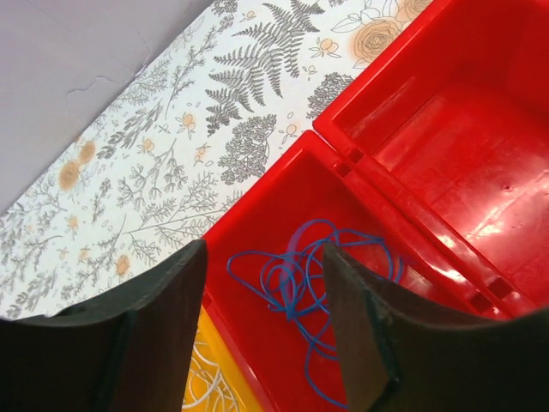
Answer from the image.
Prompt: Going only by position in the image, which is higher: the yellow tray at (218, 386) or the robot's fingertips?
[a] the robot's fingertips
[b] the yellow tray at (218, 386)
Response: a

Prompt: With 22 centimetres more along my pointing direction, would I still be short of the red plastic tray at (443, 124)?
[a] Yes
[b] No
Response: b

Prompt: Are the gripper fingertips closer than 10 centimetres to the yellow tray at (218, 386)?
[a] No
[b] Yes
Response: a

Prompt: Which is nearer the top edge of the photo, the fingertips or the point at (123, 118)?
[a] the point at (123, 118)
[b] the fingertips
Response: a

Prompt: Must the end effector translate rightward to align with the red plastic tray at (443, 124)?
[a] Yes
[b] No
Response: a

